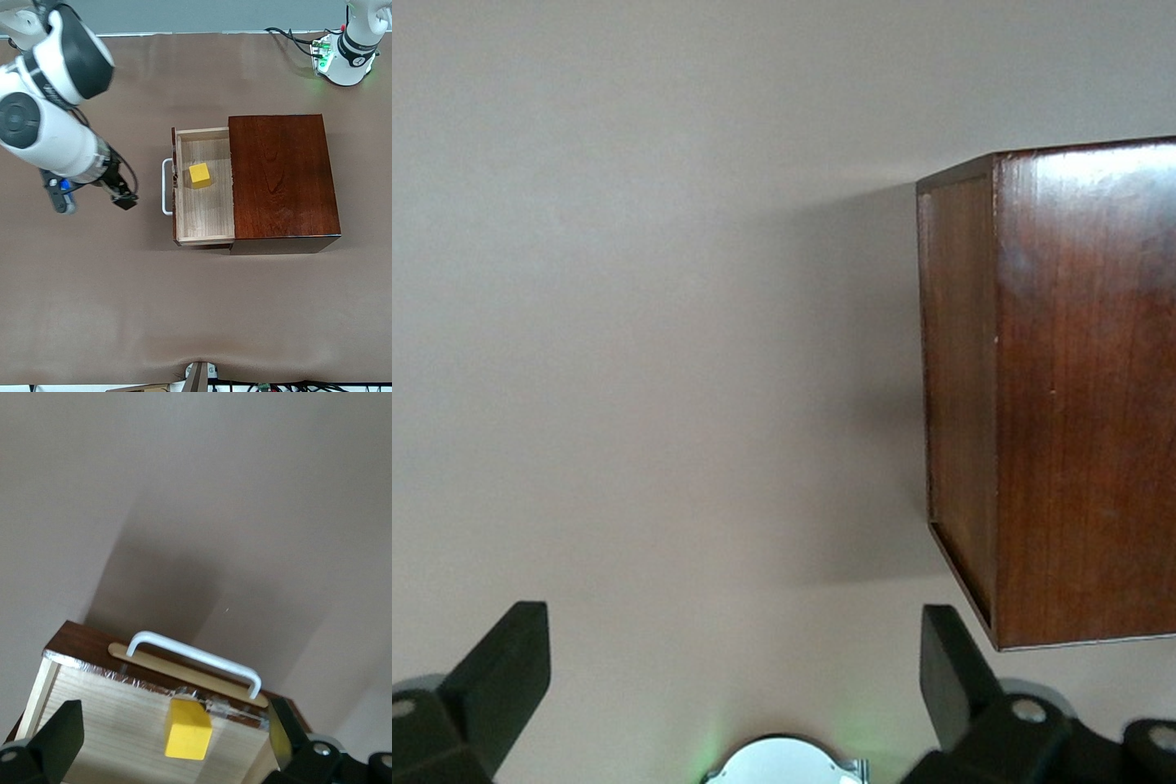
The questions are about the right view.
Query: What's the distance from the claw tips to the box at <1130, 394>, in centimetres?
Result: 36.0 centimetres
